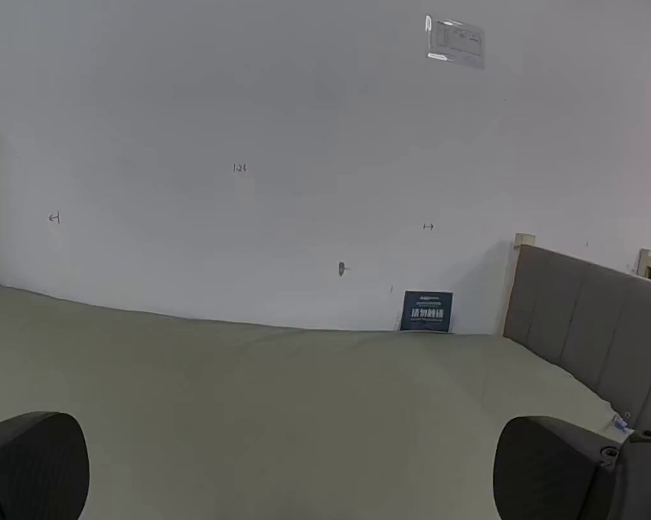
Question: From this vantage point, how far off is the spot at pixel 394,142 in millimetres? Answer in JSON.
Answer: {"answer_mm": 1084}

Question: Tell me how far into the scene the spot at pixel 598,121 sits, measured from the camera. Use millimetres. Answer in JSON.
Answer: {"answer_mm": 1159}

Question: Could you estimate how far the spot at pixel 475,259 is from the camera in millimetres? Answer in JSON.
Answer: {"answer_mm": 1191}

